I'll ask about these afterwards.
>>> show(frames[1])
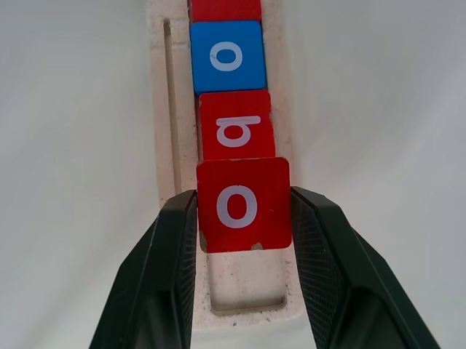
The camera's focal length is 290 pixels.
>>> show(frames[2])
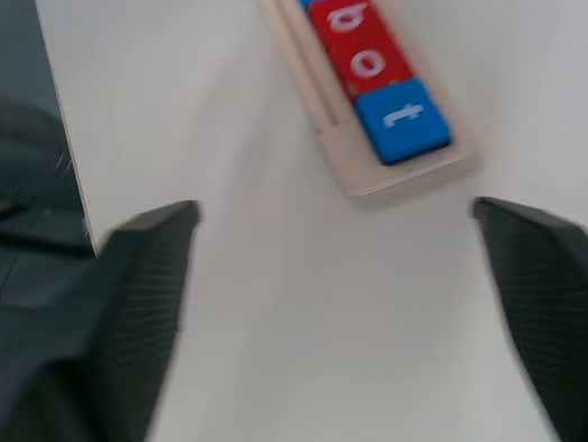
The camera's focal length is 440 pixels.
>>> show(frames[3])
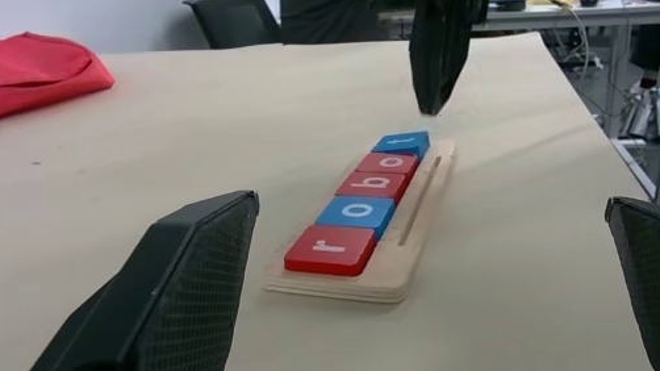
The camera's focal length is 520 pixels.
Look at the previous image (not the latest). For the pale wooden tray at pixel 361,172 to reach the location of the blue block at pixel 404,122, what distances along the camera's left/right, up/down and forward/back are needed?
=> 1.7 cm right, 2.0 cm up and 0.4 cm back
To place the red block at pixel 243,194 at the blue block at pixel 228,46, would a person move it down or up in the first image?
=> up
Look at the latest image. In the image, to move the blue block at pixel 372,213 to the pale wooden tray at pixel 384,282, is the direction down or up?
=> down
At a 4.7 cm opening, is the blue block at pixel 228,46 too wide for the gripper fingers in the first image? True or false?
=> false
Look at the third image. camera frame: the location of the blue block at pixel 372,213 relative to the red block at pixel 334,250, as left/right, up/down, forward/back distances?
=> 1.3 cm right, 1.3 cm up and 2.4 cm forward
